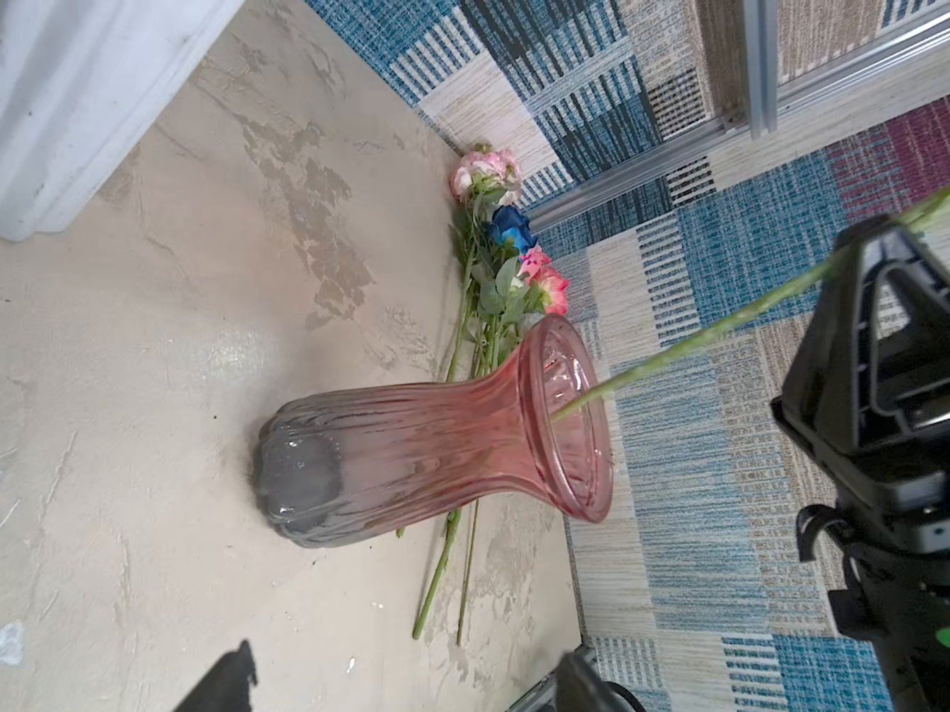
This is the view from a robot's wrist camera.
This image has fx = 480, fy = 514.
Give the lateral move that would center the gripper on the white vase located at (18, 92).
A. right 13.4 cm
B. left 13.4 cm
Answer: B.
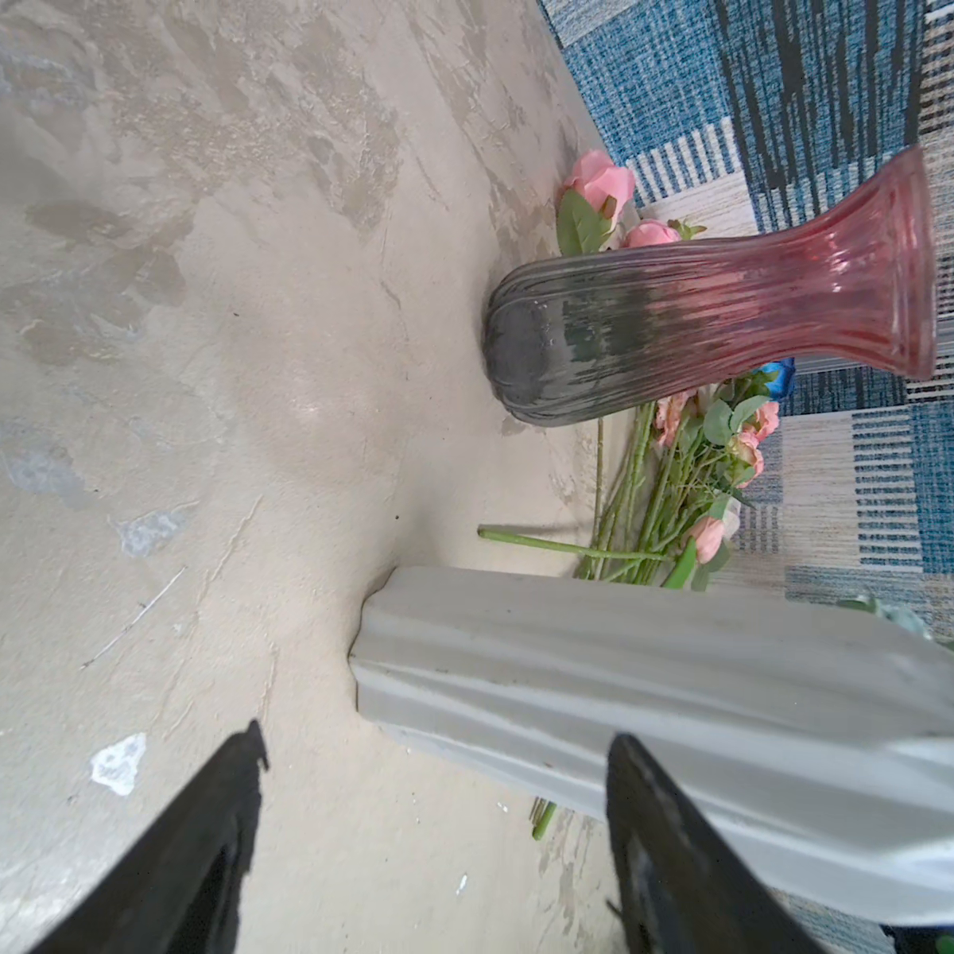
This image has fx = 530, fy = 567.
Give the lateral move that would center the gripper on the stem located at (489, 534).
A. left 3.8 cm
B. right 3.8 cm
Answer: B.
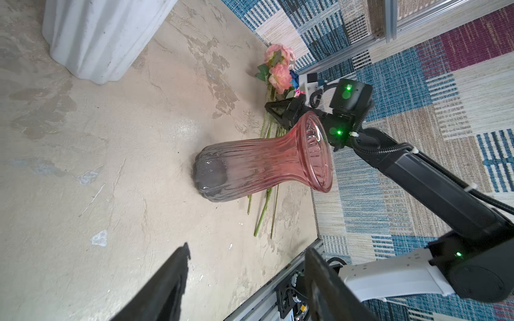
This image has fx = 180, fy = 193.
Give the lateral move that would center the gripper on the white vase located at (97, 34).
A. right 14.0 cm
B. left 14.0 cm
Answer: B.
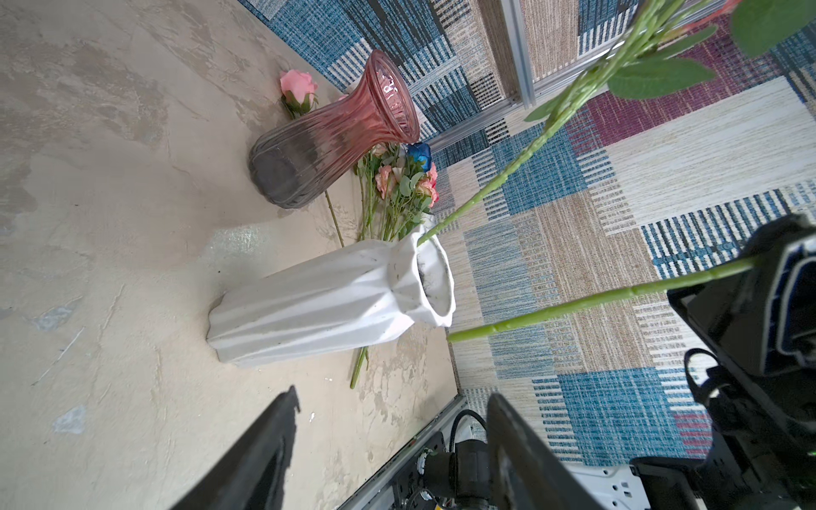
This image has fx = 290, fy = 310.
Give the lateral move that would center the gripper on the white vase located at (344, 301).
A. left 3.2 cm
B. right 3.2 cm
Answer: A.
